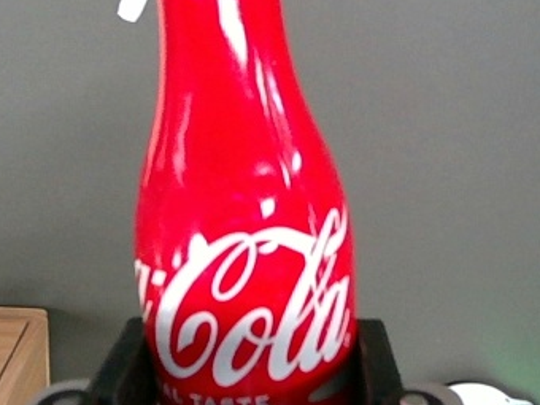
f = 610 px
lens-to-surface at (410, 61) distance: 546 millimetres
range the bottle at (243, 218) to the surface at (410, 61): 466 millimetres
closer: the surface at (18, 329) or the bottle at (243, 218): the bottle at (243, 218)
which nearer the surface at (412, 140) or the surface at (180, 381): the surface at (180, 381)
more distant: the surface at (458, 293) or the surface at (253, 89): the surface at (458, 293)
